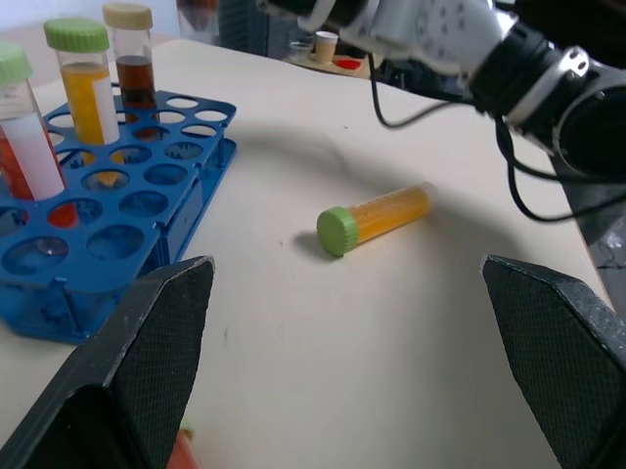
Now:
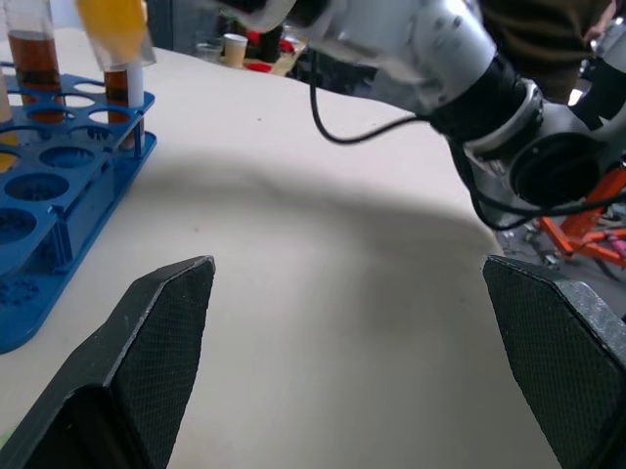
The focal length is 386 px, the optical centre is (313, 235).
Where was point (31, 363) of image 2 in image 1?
hidden
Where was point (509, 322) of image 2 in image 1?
on the gripper
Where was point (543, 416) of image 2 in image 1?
on the gripper
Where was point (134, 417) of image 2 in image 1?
on the gripper
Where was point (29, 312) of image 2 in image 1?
hidden
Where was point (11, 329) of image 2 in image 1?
hidden
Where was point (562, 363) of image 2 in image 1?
on the gripper
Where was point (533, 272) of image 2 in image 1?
on the gripper
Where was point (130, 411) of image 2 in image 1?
on the gripper
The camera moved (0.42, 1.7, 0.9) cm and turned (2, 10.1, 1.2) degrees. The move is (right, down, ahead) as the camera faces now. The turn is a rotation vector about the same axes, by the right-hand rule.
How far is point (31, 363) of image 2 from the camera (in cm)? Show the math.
Match in image 1: hidden, so can't triangulate
Depth ≈ 16.6 cm
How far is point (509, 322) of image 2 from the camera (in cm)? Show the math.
Match in image 1: it moves with the camera, so can't triangulate
Depth ≈ 8.9 cm
